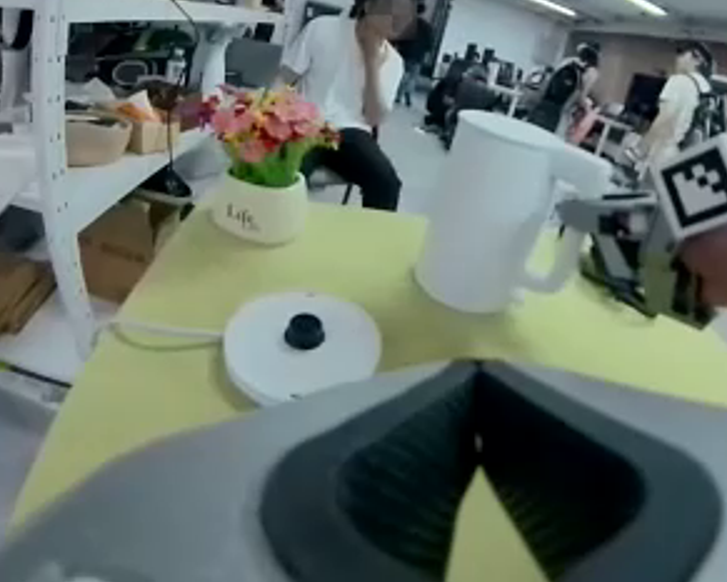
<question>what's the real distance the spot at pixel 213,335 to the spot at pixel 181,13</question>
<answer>80.2 cm</answer>
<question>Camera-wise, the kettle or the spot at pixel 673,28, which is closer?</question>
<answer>the kettle</answer>
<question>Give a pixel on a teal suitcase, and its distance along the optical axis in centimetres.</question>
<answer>no teal suitcase visible</answer>
